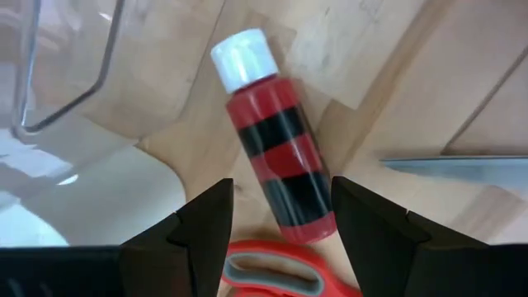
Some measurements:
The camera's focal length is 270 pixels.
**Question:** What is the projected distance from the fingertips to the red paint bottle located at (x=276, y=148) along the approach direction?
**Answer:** 0.017 metres

